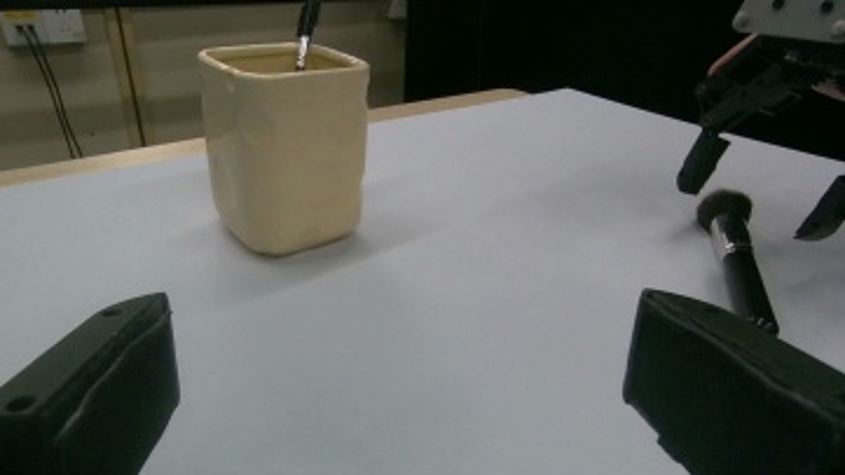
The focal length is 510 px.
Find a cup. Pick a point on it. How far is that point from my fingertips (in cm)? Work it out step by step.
Where the fingertips would meet: at (395, 314), depth ≈ 11.4 cm
Cup: at (286, 146), depth ≈ 27.2 cm
Ahead = object depth - fingertip depth = 27.2 - 11.4 = 15.8 cm
Right of the fingertips ≈ -4.5 cm
Down from the fingertips ≈ -8.0 cm
Straight-line distance = √(ahead² + right² + down²) = √(15.8² + (-4.5)² + (-8.0)²) = 18.3 cm
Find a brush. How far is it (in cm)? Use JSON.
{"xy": [736, 251], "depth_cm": 31.5}
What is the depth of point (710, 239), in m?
0.36
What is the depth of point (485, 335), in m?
0.26
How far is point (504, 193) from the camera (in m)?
0.41
